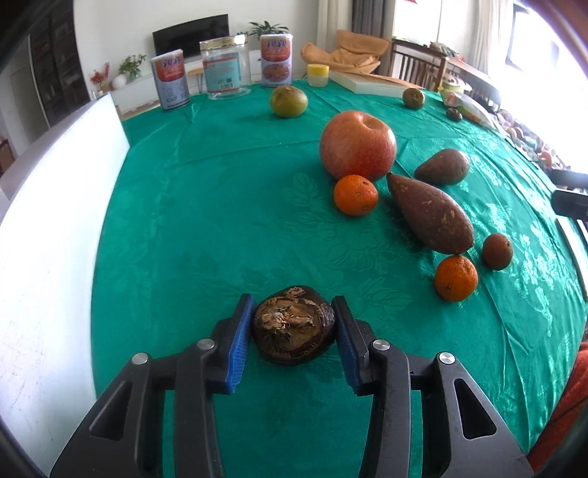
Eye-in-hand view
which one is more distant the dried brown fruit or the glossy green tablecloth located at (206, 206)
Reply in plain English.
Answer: The glossy green tablecloth is further away.
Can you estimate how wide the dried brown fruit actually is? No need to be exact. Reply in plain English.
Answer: The dried brown fruit: about 4 centimetres.
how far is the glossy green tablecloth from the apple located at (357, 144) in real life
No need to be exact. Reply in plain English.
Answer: Straight line: 13 centimetres.
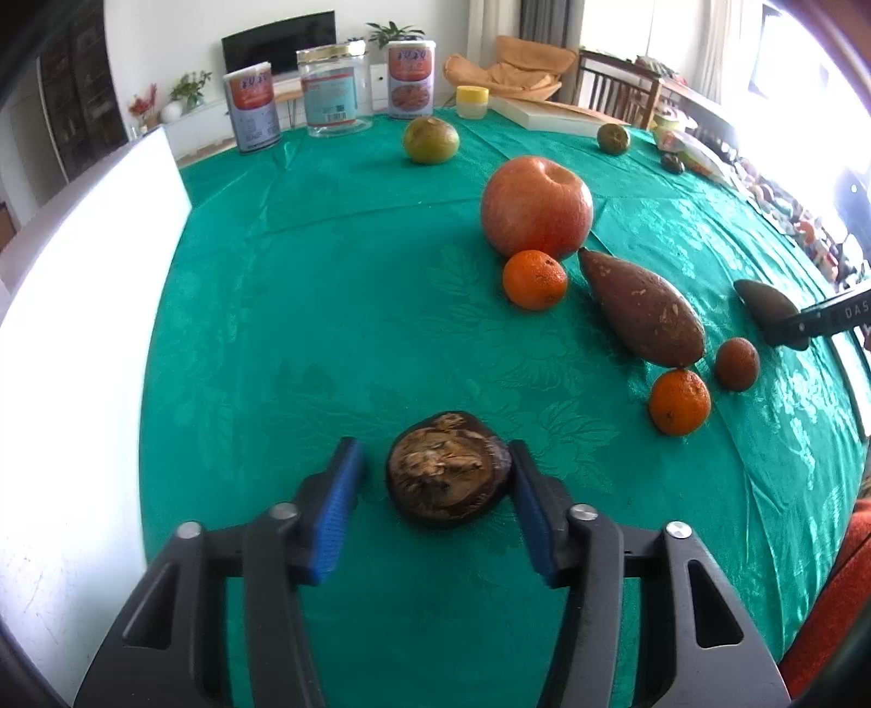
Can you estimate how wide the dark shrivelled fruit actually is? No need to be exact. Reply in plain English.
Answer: The dark shrivelled fruit: about 4 centimetres.
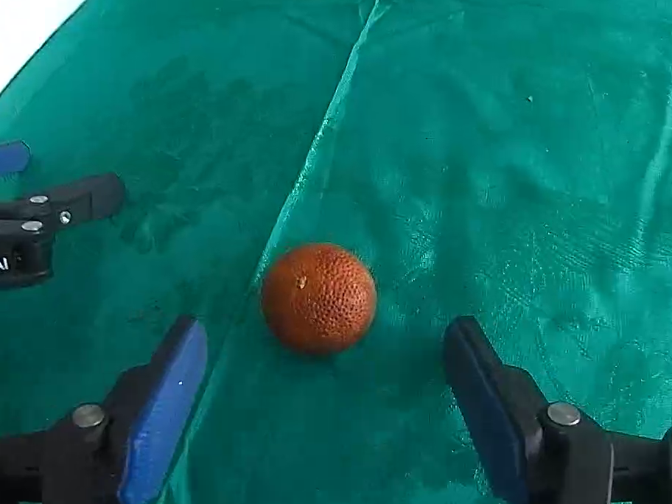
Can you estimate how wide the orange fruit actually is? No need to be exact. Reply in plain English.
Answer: The orange fruit: about 3 centimetres.
